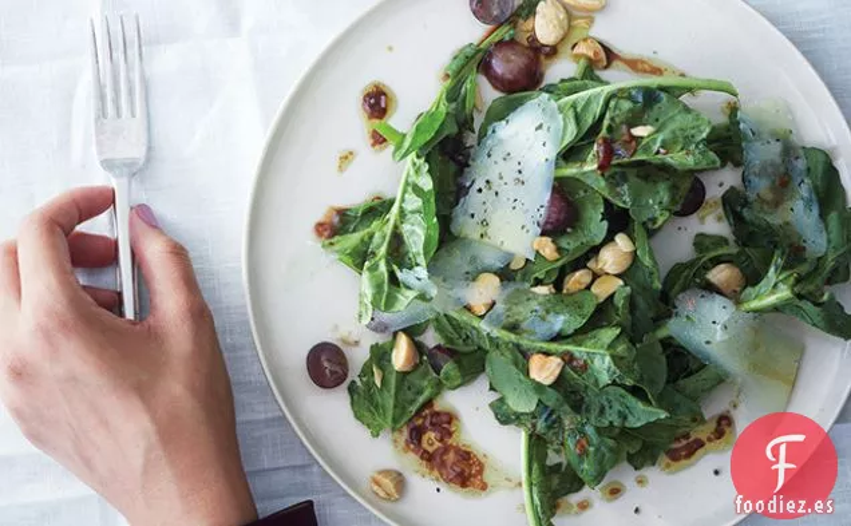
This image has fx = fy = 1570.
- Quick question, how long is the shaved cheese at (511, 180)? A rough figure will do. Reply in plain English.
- The estimate for the length of the shaved cheese at (511, 180) is 0.07 m.
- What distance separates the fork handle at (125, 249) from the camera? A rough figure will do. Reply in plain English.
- In camera coordinates, the fork handle at (125, 249) has a depth of 0.67 m.
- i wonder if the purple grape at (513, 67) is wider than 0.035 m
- no
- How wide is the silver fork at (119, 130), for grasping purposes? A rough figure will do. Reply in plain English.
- The true width of the silver fork at (119, 130) is 0.02 m.
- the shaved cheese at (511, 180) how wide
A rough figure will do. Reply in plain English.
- From the image, the width of the shaved cheese at (511, 180) is estimated at 0.04 m.
